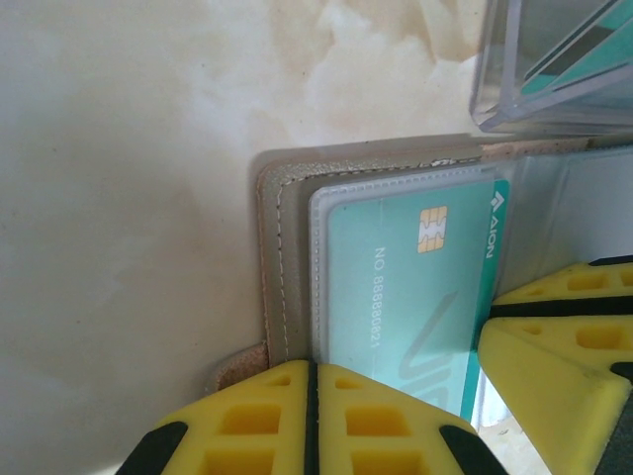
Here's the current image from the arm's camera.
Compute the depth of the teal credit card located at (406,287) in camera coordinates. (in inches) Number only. 4
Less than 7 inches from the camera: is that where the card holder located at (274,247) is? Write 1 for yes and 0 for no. 1
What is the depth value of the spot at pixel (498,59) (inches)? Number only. 4
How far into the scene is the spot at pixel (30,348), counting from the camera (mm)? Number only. 68
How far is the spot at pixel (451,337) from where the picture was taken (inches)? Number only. 4
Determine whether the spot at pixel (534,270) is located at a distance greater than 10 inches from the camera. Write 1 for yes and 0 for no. 0
